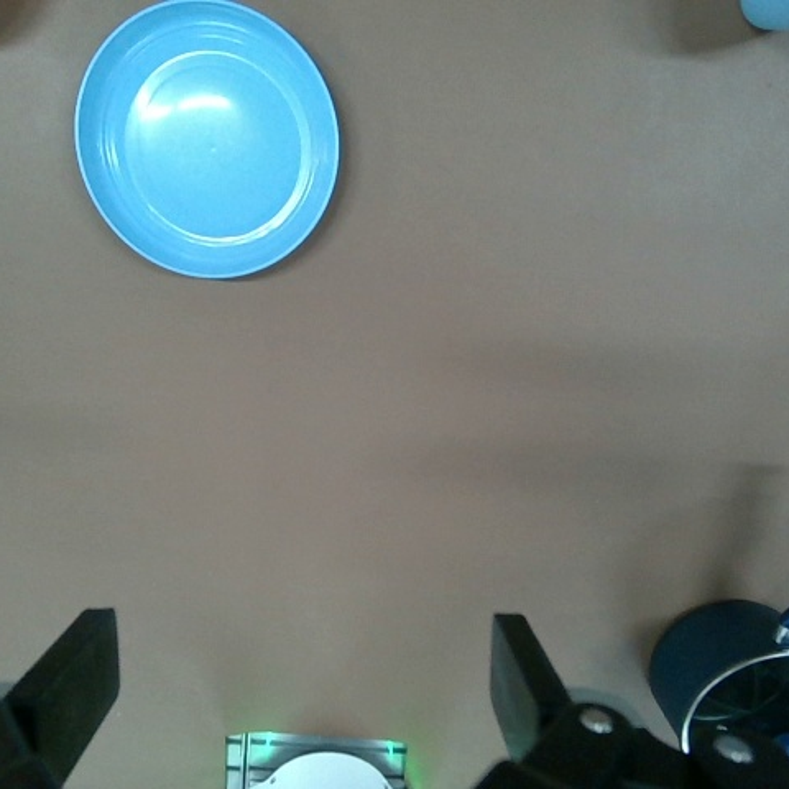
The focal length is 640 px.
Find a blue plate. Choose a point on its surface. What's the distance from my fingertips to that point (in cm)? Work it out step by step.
Where the fingertips would meet: pixel (310, 628), depth ≈ 16.4 cm
Blue plate: pixel (207, 122), depth ≈ 49.0 cm
Forward = object depth - fingertip depth = 49.0 - 16.4 = 32.6 cm
Right of the fingertips ≈ -10.1 cm
Down from the fingertips ≈ -27.2 cm
Straight-line distance = √(forward² + right² + down²) = √(32.6² + (-10.1)² + (-27.2)²) = 43.6 cm
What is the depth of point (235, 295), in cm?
53.3
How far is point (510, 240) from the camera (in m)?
0.521
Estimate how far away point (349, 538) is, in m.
0.601
